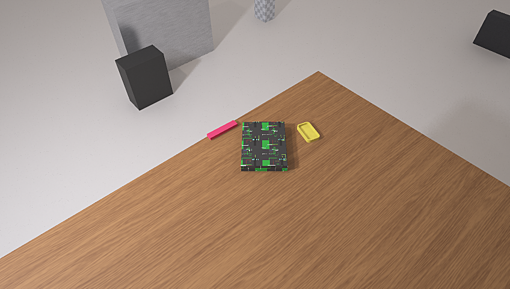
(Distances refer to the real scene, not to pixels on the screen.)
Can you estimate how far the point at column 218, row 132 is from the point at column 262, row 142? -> 17 centimeters
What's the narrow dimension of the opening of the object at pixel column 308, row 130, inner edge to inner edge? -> 4 centimeters
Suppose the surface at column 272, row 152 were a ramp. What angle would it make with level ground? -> 0 deg
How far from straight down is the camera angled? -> 42 deg
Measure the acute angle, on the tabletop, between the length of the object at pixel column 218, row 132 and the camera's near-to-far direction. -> 53 deg
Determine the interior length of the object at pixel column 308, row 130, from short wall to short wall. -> 8 centimeters
